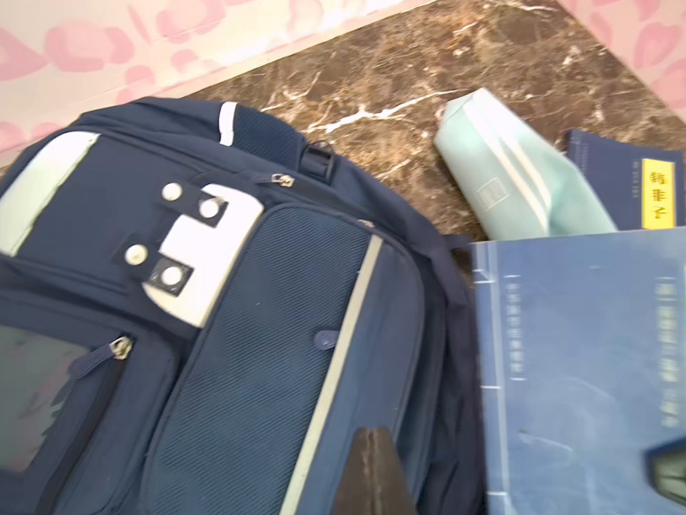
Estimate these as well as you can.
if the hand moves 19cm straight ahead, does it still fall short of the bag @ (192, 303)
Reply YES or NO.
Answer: NO
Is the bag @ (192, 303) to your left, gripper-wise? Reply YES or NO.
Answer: YES
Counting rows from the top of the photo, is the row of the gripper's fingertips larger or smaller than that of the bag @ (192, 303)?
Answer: larger
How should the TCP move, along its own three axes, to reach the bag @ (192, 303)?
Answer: left by 12.6cm, down by 4.5cm and forward by 13.8cm
